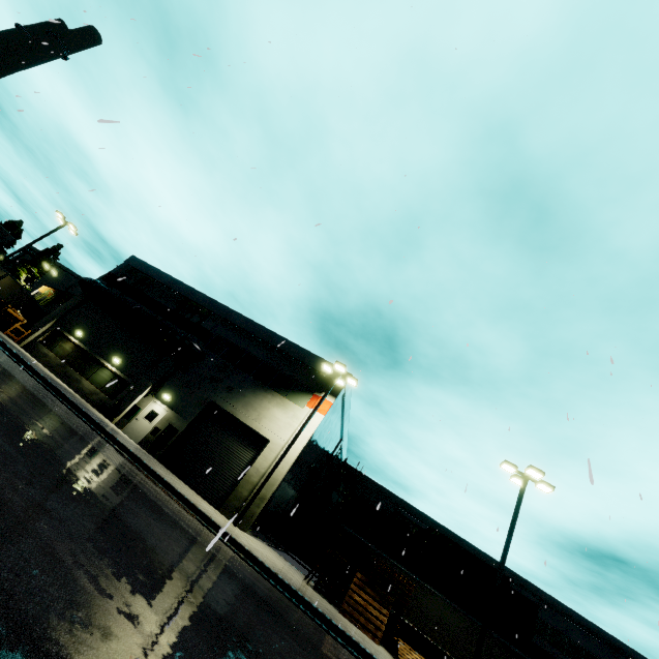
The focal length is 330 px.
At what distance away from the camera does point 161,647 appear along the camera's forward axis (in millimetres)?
3200

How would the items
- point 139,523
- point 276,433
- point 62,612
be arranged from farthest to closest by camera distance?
point 276,433 > point 139,523 > point 62,612

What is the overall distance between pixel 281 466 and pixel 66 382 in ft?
53.6

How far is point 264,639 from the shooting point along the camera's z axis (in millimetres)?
5458

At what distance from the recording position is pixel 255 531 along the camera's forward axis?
759 inches

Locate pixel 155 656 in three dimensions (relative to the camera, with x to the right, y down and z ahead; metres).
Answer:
(-1.59, 2.99, 3.00)

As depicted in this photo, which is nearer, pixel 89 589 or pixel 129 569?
pixel 89 589

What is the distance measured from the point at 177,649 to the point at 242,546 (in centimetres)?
941

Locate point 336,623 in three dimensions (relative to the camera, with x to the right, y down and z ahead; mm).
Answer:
(220, 9699, 10818)

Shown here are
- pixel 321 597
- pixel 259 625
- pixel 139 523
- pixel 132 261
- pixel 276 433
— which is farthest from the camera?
pixel 132 261

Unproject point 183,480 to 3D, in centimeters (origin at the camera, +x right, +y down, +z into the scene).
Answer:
(-849, 884, 1914)

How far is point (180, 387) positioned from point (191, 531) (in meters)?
14.5

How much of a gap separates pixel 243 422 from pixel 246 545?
29.2 feet

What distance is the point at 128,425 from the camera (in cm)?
2090

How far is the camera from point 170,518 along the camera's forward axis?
28.8 ft

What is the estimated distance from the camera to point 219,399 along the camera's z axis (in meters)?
21.8

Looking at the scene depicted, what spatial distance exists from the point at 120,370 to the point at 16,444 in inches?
793

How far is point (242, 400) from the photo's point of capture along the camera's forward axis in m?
21.7

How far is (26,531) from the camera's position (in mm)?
3355

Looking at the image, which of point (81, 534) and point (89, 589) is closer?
point (89, 589)

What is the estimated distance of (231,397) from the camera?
71.7ft

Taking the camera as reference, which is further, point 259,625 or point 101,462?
point 101,462

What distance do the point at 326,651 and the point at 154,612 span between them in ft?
20.8
